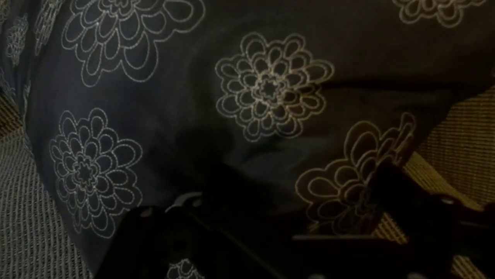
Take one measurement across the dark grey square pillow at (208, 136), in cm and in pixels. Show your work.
True size ≈ 25.4 cm
Edge pixels: (28, 136), (426, 136)
Size in pixels = 426 - 28 = 398 px
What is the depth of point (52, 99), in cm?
18.0
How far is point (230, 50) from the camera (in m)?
0.129
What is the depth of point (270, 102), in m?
0.125
